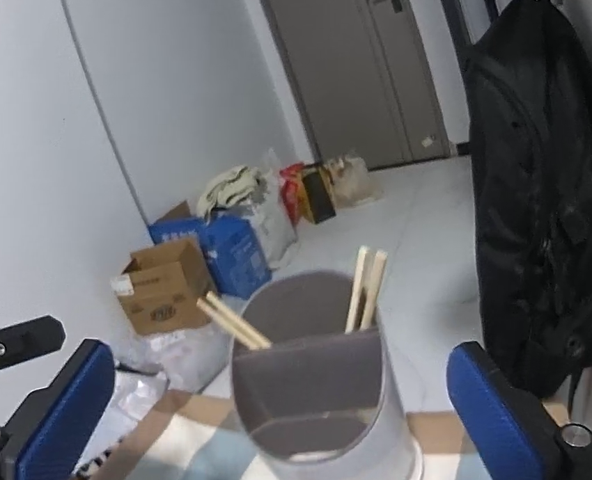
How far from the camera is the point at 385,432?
24.6cm

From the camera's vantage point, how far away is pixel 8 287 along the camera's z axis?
953 millimetres

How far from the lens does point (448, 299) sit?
3.877 feet

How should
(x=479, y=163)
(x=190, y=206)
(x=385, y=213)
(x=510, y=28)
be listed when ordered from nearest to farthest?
(x=510, y=28) < (x=479, y=163) < (x=190, y=206) < (x=385, y=213)

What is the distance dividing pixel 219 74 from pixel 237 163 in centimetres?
46.3

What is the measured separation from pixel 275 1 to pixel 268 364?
250.6 centimetres

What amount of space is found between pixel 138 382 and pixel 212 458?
2.788ft

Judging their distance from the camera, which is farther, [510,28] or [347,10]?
[347,10]

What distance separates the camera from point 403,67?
221.6 cm

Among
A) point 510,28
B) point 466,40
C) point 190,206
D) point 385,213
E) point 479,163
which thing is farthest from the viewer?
point 385,213

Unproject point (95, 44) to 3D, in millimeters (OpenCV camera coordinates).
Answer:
(-707, -689, 1283)

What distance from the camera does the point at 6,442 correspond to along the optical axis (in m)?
0.065

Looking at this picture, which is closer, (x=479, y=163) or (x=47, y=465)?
(x=47, y=465)

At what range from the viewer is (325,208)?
6.671ft

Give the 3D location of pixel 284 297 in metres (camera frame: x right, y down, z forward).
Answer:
(-0.008, 0.042, 0.312)

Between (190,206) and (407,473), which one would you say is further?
(190,206)

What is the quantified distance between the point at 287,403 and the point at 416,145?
2.338 meters

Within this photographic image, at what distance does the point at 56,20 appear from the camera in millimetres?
1125

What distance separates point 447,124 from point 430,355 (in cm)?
167.3

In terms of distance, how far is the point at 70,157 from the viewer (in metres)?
1.180

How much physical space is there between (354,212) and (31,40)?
1544 mm

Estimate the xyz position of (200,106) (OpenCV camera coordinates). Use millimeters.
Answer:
(-426, -593, 1815)

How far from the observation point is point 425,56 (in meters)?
2.139
